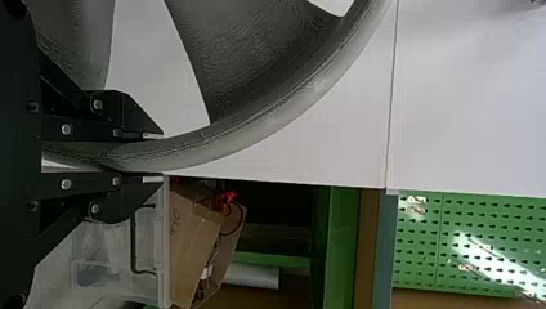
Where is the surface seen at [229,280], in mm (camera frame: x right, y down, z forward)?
(-201, 554, 1248)

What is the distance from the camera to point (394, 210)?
0.428 meters

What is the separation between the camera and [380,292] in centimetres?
43.8

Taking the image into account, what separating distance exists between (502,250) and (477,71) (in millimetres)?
1232

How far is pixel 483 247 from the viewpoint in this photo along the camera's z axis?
4.069 feet

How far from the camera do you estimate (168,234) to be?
0.777 meters

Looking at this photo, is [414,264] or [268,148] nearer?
[268,148]

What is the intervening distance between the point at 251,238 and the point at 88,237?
2.631 ft

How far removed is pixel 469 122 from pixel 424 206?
0.977 m

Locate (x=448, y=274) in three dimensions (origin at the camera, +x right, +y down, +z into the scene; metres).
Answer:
(0.802, 0.542, 1.265)

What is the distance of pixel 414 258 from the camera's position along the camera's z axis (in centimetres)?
127.8

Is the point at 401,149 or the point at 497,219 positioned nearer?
the point at 401,149

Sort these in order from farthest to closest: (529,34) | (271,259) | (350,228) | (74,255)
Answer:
(271,259) > (74,255) > (350,228) > (529,34)

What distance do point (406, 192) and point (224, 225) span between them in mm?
837

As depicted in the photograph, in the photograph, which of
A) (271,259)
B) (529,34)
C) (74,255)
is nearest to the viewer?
(529,34)

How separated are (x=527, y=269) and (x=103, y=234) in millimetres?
1695

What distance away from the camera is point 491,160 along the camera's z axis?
1.333ft

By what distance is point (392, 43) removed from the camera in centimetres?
41.1

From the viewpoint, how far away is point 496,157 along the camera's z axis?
0.405 metres

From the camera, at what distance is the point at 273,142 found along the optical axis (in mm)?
439

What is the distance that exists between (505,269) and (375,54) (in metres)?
1.381

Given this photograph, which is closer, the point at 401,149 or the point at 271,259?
the point at 401,149

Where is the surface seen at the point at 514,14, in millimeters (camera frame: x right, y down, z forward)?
(340, -202, 391)
